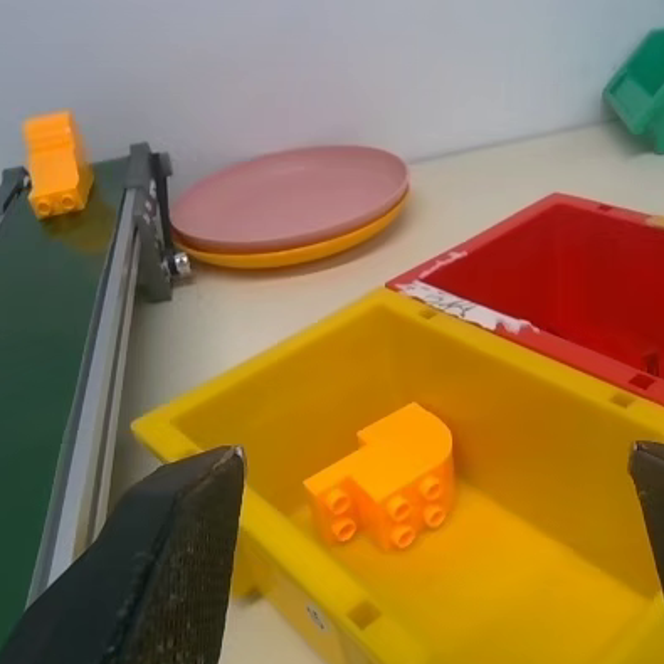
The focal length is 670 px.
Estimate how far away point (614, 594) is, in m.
0.249
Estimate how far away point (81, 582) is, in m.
0.065
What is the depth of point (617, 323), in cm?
35.1
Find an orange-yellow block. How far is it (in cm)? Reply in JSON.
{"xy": [390, 488], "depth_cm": 26.2}
